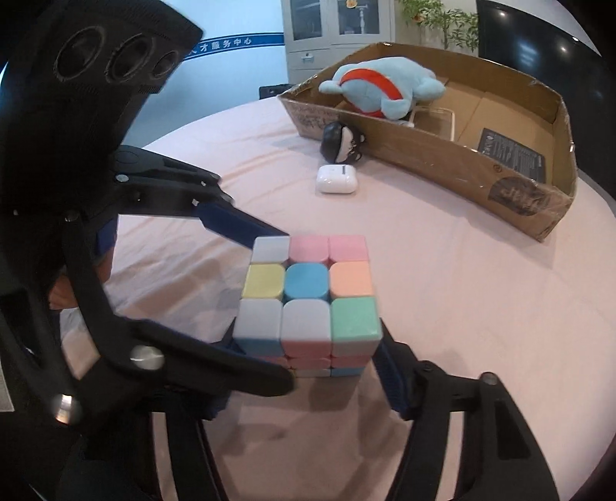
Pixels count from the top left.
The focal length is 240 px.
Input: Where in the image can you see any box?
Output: (443, 161)
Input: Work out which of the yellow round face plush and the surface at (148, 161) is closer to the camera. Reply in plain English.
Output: I don't see a yellow round face plush.
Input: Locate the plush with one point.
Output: (381, 86)
